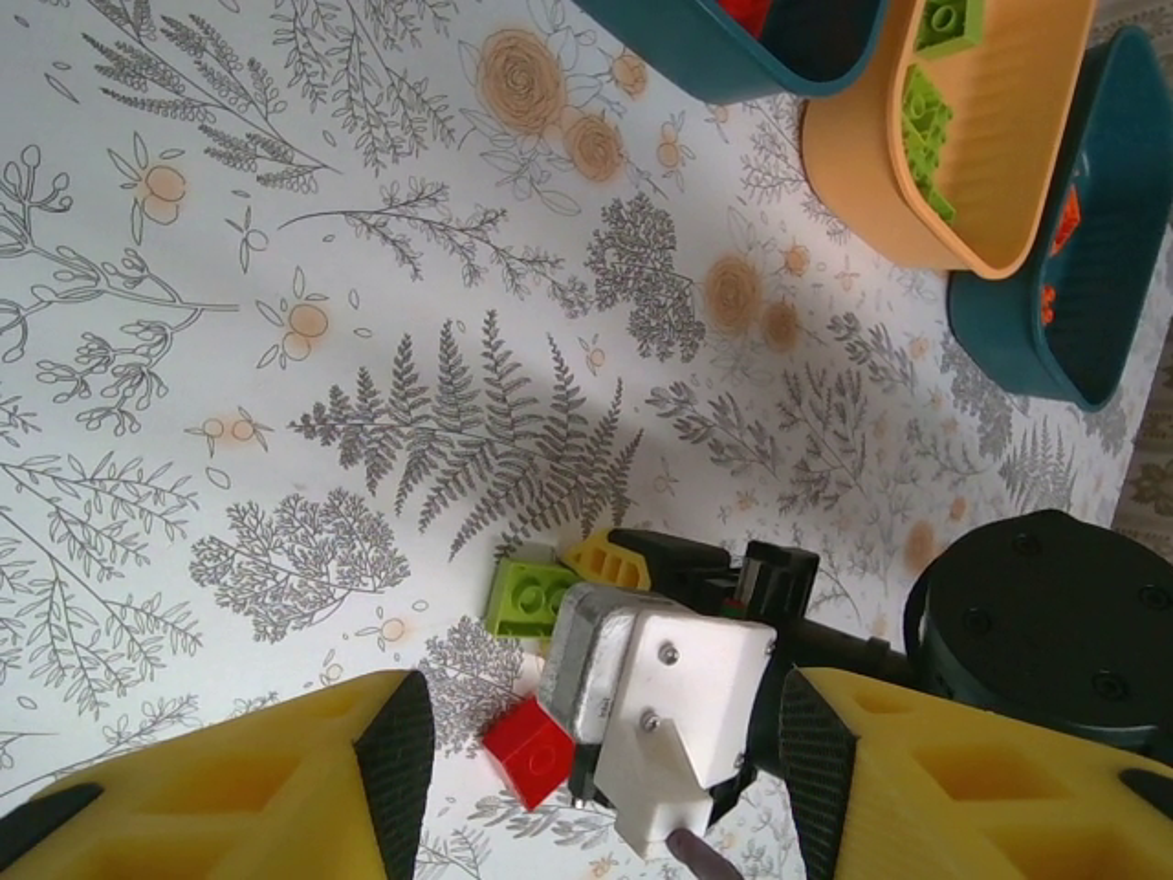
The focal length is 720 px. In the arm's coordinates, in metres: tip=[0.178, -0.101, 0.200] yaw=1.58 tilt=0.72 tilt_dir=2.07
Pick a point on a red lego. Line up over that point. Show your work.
Red lego: pixel (532, 750)
Where the gripper would land: (264, 486)
Offset right in the picture ≈ 0.090 m
Offset up in the picture ≈ -0.122 m
Picture right, in the arm's axes = (cos(yaw), sin(yaw)) = (cos(1.58), sin(1.58)) = (-0.009, 1.000)
Picture up, in the arm's axes = (-sin(yaw), cos(yaw)) = (-1.000, -0.009)
Move = offset right × picture right + offset up × picture up = 0.090 × (-0.009, 1.000) + (-0.122) × (-1.000, -0.009) = (0.121, 0.091) m
Target = tip + move = (0.178, -0.101) + (0.121, 0.091) = (0.299, -0.010) m
Length of the move = √(0.121² + 0.091²) = 0.151 m
Lined up before moving (within 0.02 m)? 0.151 ≥ 0.02, so no
